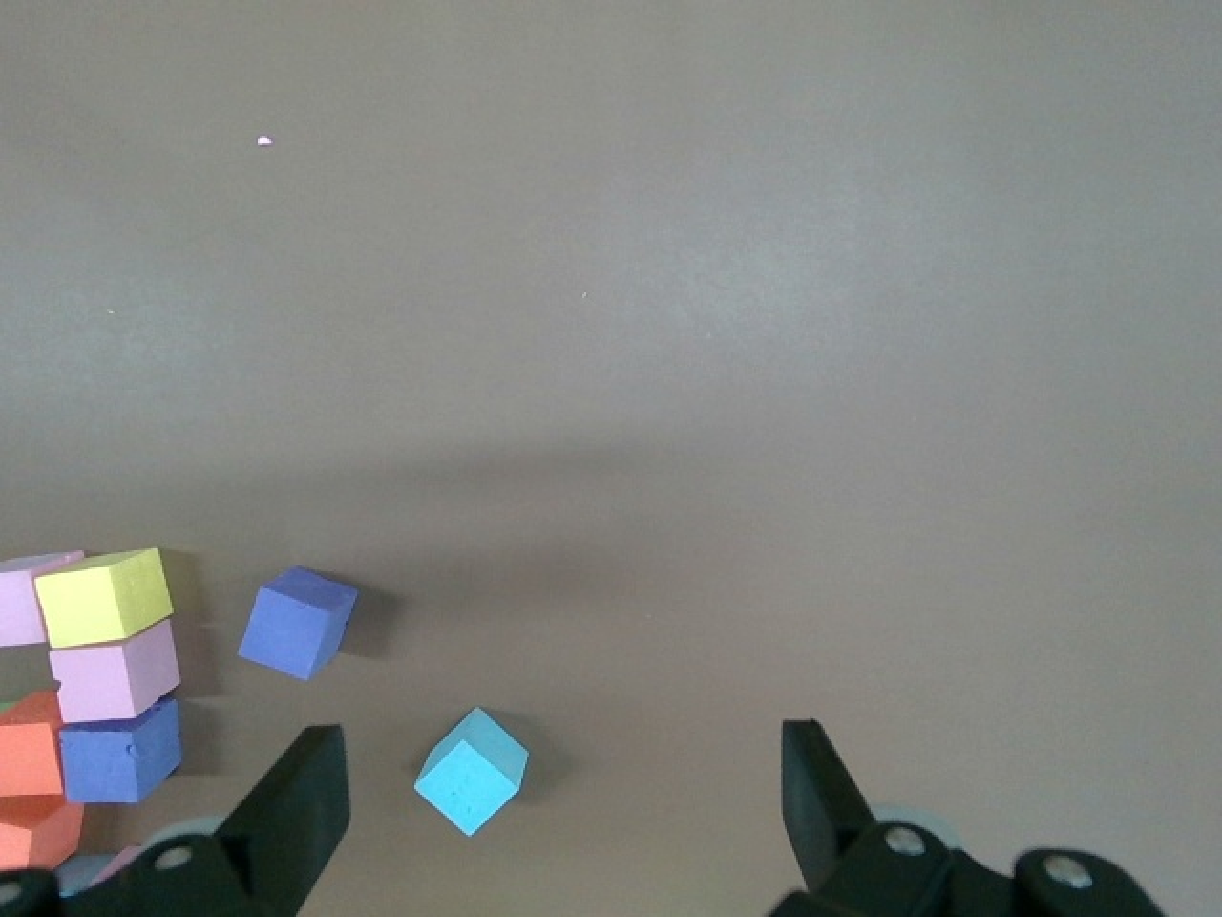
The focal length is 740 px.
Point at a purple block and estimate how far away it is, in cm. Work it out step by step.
Position in the image: (117, 679)
Edge pixels: (109, 643), (129, 716)
Apparent size = √((129 - 109)² + (716 - 643)²) = 76 px
True size ≈ 6.1 cm
Depth = focal length × true size / apparent size = 740 × 6.1 / 76 = 59.4 cm
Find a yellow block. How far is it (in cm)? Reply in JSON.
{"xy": [107, 597], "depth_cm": 56.4}
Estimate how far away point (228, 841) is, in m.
0.112
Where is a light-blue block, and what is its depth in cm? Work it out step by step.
Position in the image: (472, 772)
Edge pixels: (438, 808), (509, 736)
Apparent size = √((509 - 438)² + (808 - 736)²) = 101 px
True size ≈ 7.7 cm
Depth = focal length × true size / apparent size = 740 × 7.7 / 101 = 56.4 cm
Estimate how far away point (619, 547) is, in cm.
60.6
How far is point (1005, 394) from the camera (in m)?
0.577
